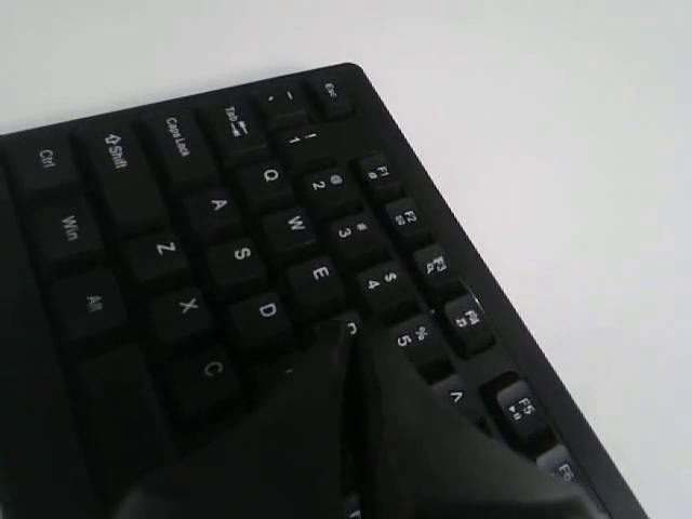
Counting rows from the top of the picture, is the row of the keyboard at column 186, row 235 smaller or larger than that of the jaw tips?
Smaller
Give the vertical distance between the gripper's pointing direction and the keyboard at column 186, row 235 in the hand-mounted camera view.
Up by 0.019m
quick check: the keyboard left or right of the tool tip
Left
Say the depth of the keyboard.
0.158m
